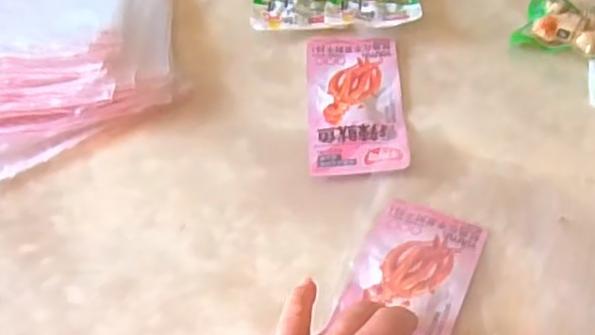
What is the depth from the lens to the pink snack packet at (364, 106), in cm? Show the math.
Edges: (357, 37), (357, 174)
True span across the line of sight ~ 10.7 cm
Span in pixels = 174 - 37 = 137 px
Focal length ~ 660 px
Depth = focal length * true span / span in pixels = 660 * 10.7 / 137 = 51.5 cm
